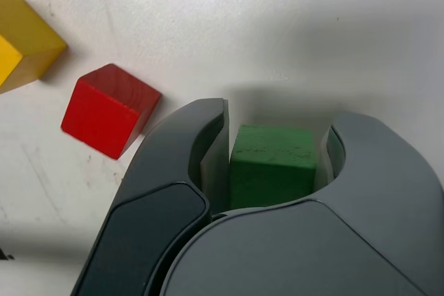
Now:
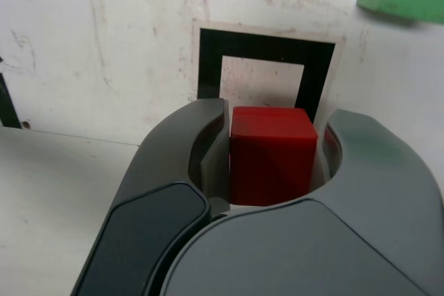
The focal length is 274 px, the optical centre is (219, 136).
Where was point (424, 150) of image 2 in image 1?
hidden
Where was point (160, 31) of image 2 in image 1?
[98, 186]
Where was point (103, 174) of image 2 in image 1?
hidden
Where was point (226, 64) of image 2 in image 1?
hidden
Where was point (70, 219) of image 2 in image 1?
out of view
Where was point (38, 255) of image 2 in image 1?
out of view
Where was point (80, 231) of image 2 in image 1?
out of view
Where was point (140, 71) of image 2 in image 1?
[93, 212]
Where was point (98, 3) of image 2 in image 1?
[48, 173]
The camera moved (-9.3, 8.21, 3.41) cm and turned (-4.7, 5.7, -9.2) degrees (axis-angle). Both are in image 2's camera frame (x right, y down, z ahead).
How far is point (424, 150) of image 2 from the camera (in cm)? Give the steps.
Same point in image 1: hidden, so can't triangulate
Estimated depth ≈ 22.3 cm
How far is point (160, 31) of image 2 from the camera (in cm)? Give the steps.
Same point in image 1: (98, 186)
Lens distortion: small
With the camera's turn undone = (98, 186) rotated by (4.7, -5.7, 9.2) degrees = (60, 142)
Disparity in y = 142 − 31 = 111 px
Pixels from centre = 142 − 136 = 6 px
Depth = (focal length × move down − pixels from centre × move ahead) ÷ disparity = (274 × 8.21 − 6 × 3.41) ÷ 111 = (2249.54 − 20.46) ÷ 111 = 2229.08 ÷ 111 = 20.1 cm
